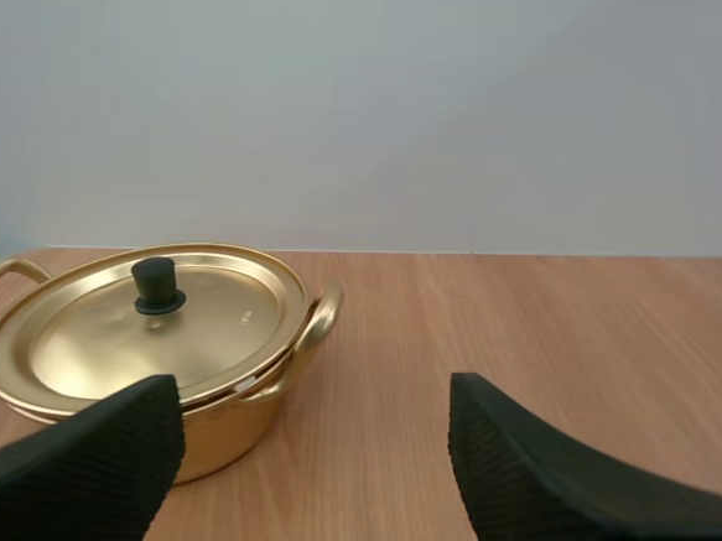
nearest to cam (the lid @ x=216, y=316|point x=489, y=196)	the lid @ x=216, y=316
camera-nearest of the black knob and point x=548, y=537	point x=548, y=537
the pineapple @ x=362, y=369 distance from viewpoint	no pineapple in this image
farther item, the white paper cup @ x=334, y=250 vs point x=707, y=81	not found
